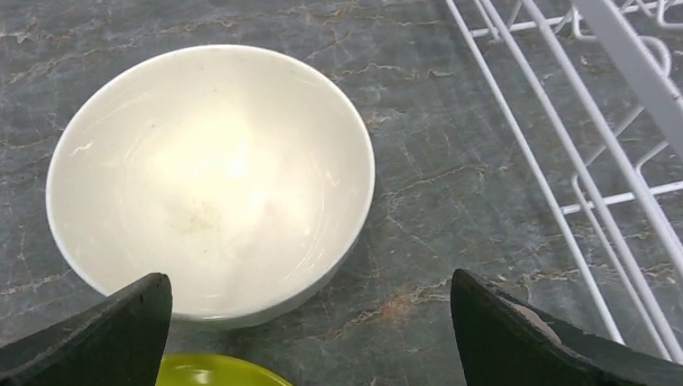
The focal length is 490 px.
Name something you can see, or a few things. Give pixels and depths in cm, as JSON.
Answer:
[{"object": "white bowl", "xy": [211, 183], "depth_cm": 22.2}]

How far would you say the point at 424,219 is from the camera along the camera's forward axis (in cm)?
24.1

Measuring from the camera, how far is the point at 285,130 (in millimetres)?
213

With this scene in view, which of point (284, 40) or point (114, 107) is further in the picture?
point (284, 40)

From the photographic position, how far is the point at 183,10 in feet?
1.00

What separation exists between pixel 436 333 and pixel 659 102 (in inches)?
4.85

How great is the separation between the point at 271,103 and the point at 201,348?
0.11 m

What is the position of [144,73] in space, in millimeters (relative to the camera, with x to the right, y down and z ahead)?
(-81, -49, 198)

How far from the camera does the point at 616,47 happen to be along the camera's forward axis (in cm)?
14.7

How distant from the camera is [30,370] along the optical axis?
0.242 feet

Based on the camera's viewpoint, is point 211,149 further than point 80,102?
No

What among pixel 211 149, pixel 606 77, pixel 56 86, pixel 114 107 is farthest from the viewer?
pixel 606 77

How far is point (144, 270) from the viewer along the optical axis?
0.18 m

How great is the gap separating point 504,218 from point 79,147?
194 millimetres

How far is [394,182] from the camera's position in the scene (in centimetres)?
25.0

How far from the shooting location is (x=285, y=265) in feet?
0.68

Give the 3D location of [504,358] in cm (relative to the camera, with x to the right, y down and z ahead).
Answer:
(3.6, 3.7, 10.7)

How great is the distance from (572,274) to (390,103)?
5.02 inches
